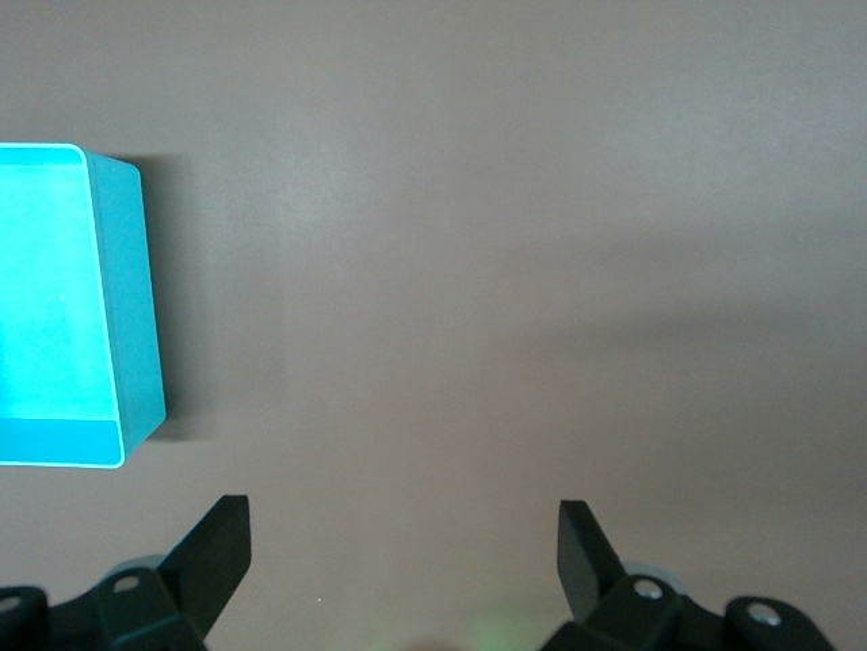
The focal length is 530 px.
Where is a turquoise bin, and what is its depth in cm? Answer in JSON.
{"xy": [83, 400], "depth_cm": 63.6}
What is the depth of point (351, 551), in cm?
66.6
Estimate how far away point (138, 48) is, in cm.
54.6
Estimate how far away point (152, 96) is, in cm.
55.6
